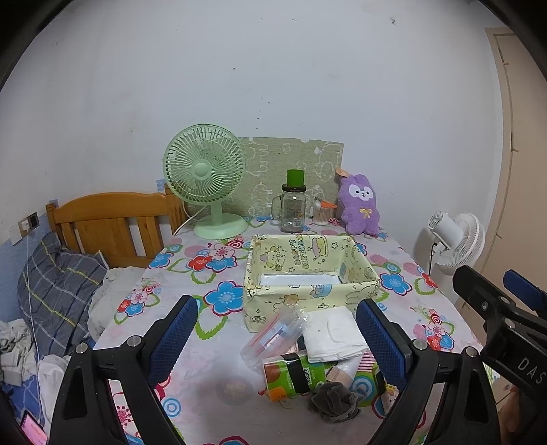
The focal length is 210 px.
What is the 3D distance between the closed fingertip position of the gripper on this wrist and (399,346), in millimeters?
82

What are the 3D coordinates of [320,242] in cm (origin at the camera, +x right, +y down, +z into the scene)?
(8.6, 0.6, 40.1)

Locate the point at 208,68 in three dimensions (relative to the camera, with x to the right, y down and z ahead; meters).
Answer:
(-0.229, -0.580, 0.510)

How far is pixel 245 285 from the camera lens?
10.40 inches

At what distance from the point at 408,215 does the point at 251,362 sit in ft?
2.788

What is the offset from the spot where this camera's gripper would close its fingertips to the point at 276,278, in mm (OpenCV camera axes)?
(2, 42, 287)

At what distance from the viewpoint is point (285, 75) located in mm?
542

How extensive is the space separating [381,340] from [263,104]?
0.714 metres

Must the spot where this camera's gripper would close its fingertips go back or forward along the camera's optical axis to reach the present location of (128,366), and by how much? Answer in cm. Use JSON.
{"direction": "back", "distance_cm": 8.0}

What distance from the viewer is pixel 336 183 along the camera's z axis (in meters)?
0.723

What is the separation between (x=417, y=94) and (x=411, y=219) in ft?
1.801

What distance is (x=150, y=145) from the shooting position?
24.27 inches

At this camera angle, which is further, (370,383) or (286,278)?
(286,278)

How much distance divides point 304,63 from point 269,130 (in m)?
0.282

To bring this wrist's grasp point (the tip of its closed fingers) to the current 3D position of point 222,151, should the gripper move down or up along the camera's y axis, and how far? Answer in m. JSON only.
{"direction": "up", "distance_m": 0.243}

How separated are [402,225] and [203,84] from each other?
0.958 meters

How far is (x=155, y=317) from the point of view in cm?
31.5

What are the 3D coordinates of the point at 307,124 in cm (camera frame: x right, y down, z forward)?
(10.6, -38.6, 62.7)

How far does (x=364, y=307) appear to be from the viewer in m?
0.101

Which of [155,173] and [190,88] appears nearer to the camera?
[190,88]

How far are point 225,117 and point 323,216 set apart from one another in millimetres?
472

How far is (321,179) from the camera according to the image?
2.345ft

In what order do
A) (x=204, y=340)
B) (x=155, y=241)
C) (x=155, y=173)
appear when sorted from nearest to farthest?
(x=204, y=340), (x=155, y=173), (x=155, y=241)

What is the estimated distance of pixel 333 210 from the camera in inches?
30.04

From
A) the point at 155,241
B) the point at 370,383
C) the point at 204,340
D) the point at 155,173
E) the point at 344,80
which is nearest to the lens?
the point at 370,383

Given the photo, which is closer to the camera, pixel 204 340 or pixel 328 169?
pixel 204 340

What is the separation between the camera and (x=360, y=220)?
2.049 feet
